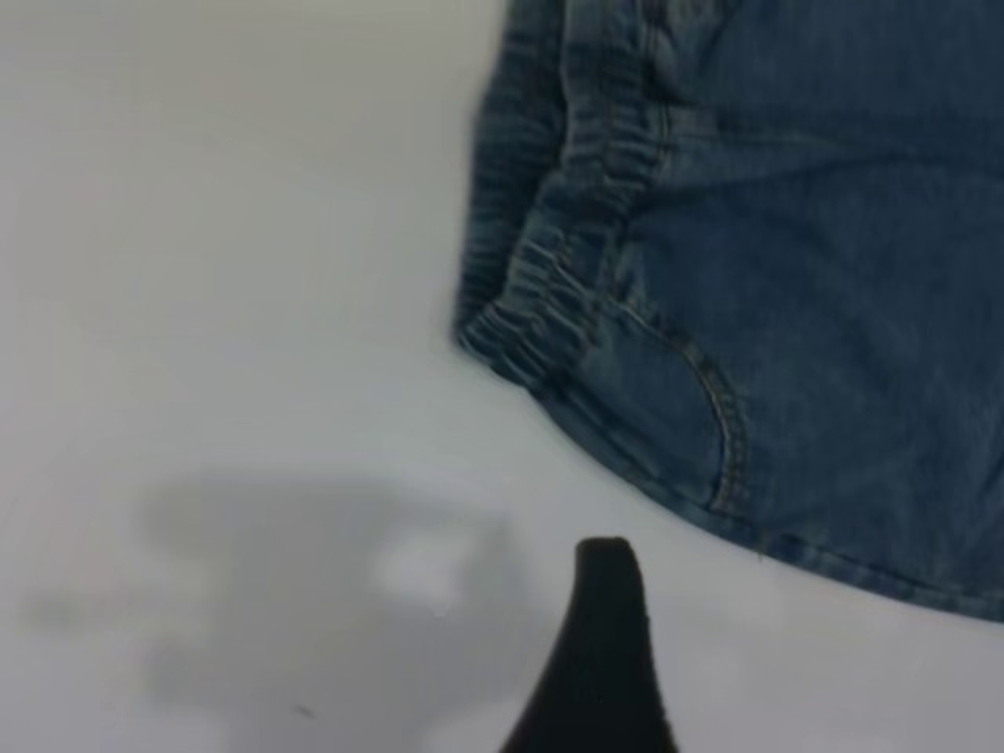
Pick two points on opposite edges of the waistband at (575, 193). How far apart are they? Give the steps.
True span: about 6.7 cm
Endpoints: (475, 182), (635, 200)
Span in pixels = sqrt((635 - 475)^2 + (200 - 182)^2) = 161 px
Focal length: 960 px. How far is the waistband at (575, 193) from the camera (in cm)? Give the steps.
Distance from the camera = focal length * true span / span in pixels = 960 * 6.7 / 161 = 40.0 cm
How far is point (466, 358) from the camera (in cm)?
40.0
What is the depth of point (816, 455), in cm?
41.0
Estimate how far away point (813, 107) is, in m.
0.42
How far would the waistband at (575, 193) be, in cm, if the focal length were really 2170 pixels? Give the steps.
Distance from the camera = focal length * true span / span in pixels = 2170 * 6.7 / 161 = 90.3 cm
